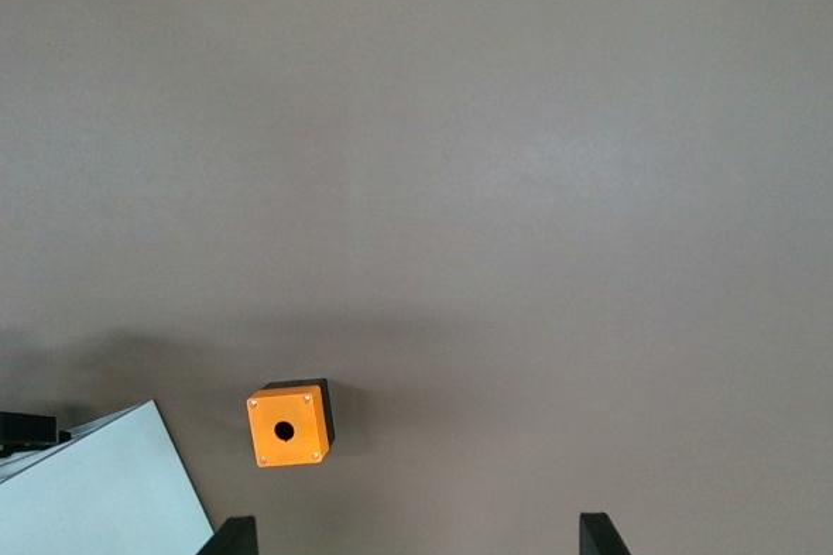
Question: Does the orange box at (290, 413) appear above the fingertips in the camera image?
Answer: yes

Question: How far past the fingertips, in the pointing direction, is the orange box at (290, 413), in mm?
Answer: 412 millimeters

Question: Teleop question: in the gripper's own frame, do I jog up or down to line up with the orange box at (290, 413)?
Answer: down

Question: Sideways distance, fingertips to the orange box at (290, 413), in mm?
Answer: left: 161 millimeters

